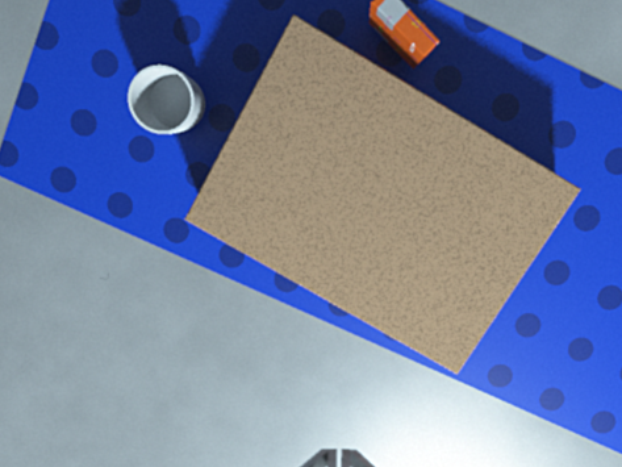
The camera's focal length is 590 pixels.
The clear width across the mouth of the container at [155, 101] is 3.7 cm.
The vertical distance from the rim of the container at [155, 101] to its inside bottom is 3.0 cm.
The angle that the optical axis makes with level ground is 80 deg.
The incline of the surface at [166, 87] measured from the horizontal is 1 deg.
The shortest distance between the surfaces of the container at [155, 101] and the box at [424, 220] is 2.7 cm.
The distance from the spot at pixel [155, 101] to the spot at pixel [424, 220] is 19.1 cm.
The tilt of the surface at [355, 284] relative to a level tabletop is 0 deg.
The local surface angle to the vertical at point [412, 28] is 90 deg.
